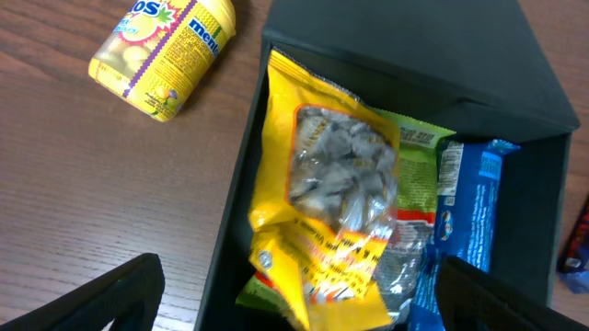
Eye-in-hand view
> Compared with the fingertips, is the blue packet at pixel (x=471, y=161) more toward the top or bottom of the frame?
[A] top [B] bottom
[A] top
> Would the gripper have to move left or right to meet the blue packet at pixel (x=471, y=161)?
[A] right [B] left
[A] right
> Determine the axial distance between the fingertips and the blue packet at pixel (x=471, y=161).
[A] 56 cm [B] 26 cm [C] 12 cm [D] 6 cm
[C] 12 cm
